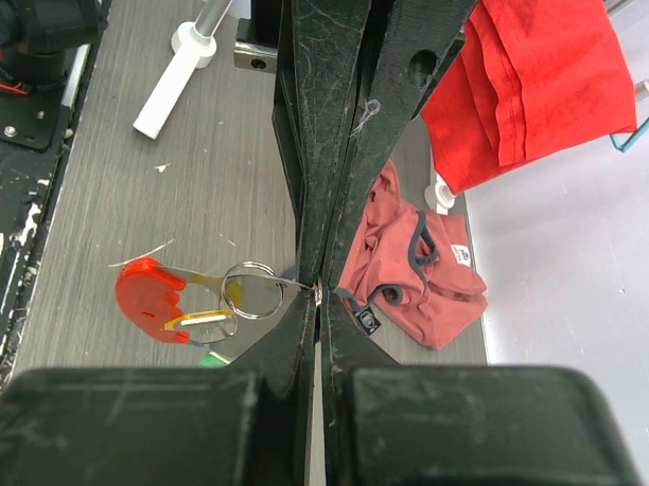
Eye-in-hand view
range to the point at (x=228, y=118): 60.7cm
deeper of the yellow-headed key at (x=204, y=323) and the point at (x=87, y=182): the point at (x=87, y=182)
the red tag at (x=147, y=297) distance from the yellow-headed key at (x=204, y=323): 2.4cm
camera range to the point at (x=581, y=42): 45.1cm
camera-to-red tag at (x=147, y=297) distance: 16.3cm
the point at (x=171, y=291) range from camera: 16.0cm
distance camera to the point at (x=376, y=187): 68.9cm
